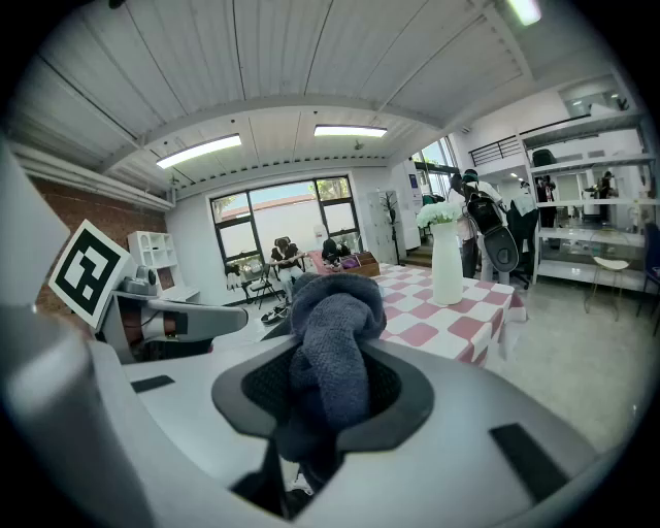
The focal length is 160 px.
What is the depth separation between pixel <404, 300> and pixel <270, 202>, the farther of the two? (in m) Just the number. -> 3.05
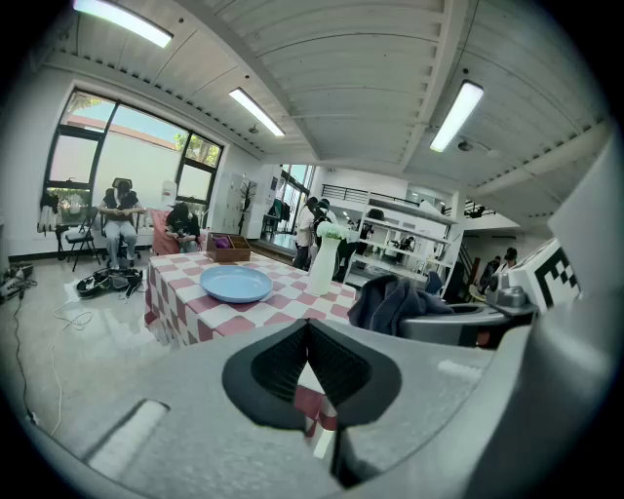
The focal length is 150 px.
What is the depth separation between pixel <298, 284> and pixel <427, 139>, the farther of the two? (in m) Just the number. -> 0.93
